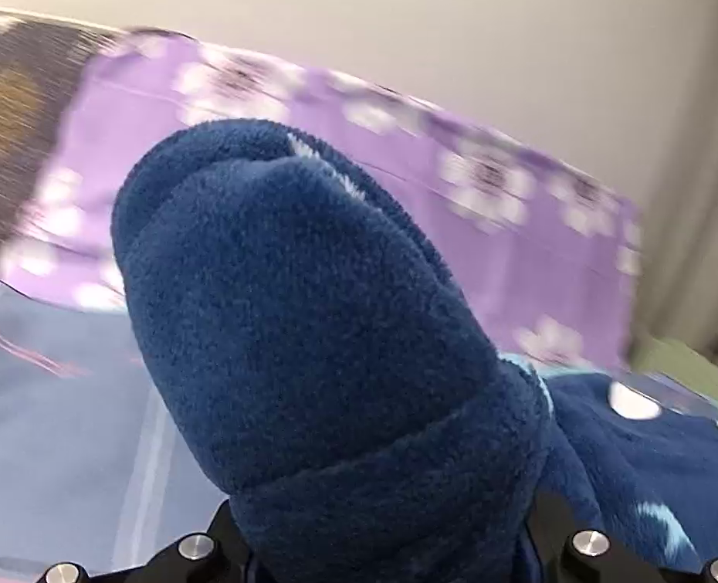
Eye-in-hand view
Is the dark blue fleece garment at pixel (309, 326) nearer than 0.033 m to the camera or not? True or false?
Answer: False.
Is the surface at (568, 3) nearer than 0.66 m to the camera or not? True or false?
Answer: False.
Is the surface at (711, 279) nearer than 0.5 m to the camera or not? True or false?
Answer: False.
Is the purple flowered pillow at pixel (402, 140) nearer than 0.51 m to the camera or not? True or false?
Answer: False.
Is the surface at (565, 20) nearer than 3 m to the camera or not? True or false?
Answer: True.
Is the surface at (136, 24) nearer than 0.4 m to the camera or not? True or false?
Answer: False.
